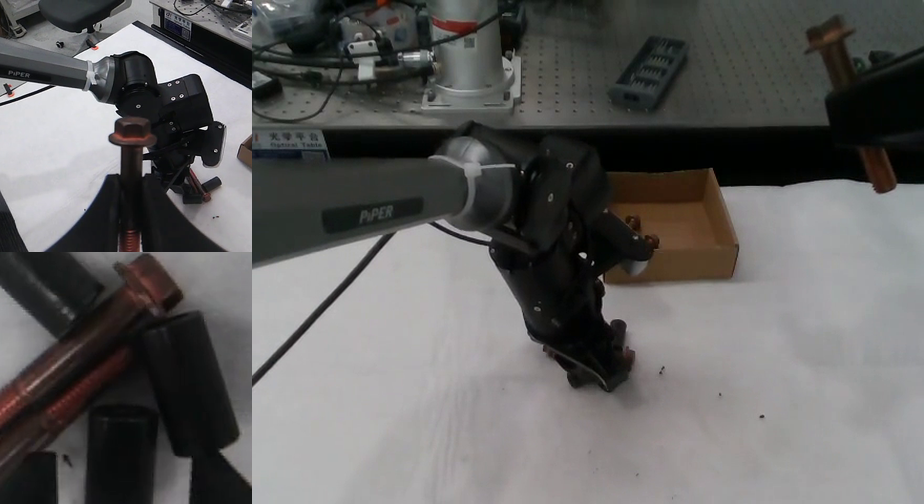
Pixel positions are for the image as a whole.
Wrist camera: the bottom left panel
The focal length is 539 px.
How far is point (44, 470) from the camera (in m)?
0.104
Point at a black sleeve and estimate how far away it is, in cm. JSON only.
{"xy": [121, 474], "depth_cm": 13.1}
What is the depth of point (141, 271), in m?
0.131
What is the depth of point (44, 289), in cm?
12.7
